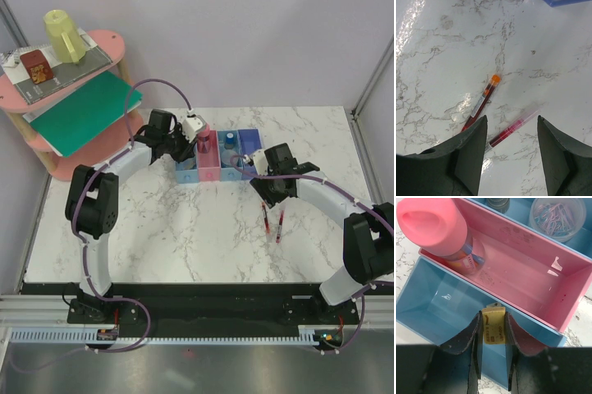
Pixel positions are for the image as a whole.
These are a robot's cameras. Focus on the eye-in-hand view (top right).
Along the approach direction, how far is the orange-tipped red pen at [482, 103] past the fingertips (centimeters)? Approximately 3.8 centimeters
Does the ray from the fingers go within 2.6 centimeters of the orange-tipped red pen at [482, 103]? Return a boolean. False
